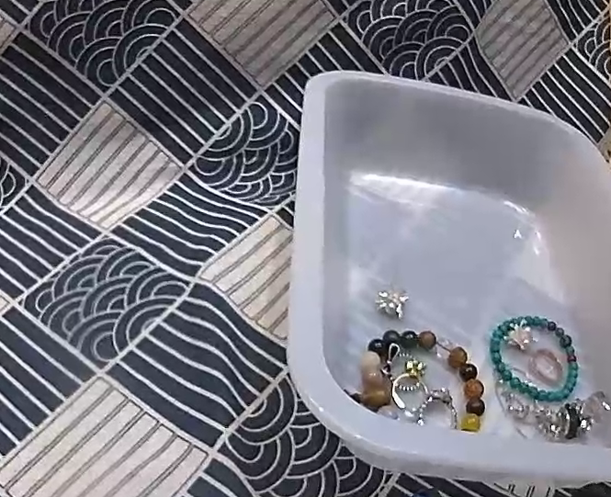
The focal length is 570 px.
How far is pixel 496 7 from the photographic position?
38.7cm

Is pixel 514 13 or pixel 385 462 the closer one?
pixel 385 462

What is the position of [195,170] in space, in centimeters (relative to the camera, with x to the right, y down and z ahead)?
(-7.3, -5.4, 37.6)

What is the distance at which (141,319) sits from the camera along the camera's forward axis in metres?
0.286

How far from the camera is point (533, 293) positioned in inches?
13.56

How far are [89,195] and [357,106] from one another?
0.191m

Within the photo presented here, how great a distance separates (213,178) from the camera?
0.380 metres

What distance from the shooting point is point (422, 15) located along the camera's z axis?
36.8 cm

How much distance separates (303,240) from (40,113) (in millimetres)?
211

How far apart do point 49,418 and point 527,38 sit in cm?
42.3

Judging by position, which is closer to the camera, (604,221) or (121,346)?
(121,346)

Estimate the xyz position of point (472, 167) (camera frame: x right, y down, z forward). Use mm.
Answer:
(125, -62, 406)

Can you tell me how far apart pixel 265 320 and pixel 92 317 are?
3.64 inches

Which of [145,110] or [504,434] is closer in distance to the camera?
[504,434]

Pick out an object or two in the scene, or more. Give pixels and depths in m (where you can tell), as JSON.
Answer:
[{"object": "white plastic tray", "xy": [372, 116], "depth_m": 0.390}, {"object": "small silver star charm", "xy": [390, 304], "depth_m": 0.310}, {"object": "navy patterned cloth", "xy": [32, 116], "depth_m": 0.334}, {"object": "turquoise bead bracelet", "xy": [501, 347]}]

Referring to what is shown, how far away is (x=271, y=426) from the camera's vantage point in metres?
0.248

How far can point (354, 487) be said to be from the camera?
9.06 inches

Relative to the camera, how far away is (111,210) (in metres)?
0.350
